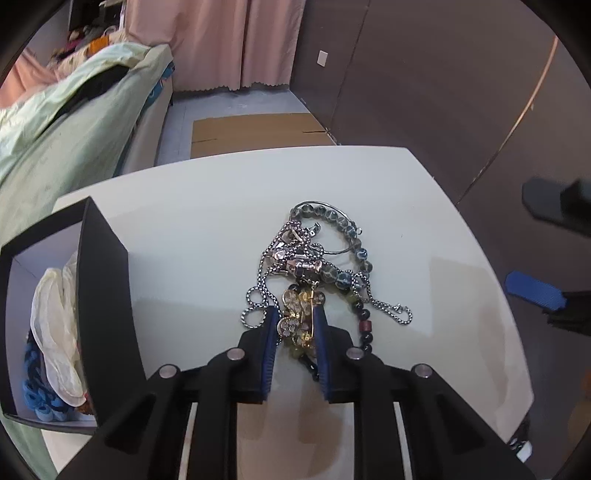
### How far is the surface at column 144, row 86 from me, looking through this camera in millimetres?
The camera is 476 millimeters from the surface at column 144, row 86.

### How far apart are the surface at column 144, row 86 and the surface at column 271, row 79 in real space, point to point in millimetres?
Straight line: 1028 millimeters.

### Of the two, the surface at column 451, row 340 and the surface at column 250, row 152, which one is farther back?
The surface at column 250, row 152 is farther.

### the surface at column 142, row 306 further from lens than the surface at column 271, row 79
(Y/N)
N

